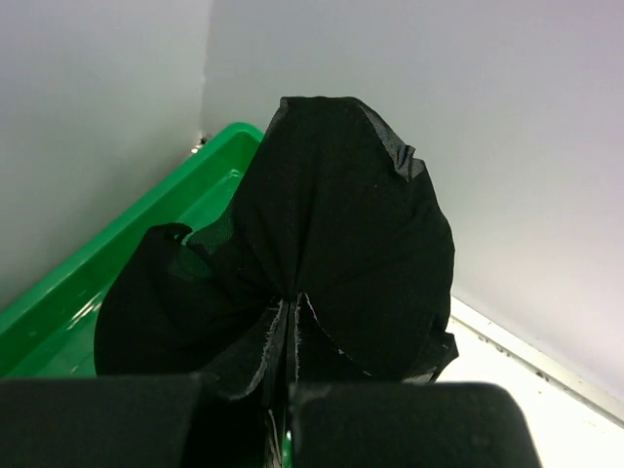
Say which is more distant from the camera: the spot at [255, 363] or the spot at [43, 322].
the spot at [43, 322]
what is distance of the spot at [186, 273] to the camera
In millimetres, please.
142 mm
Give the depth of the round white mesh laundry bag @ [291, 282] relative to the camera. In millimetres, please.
round white mesh laundry bag not visible
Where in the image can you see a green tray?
[58, 292]
